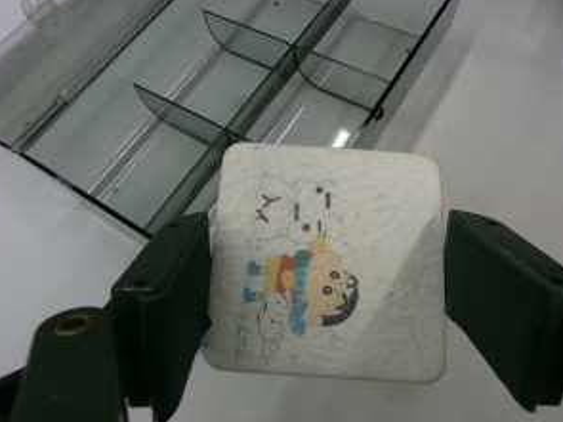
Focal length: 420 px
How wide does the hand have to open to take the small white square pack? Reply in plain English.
Something like 5.1 centimeters.
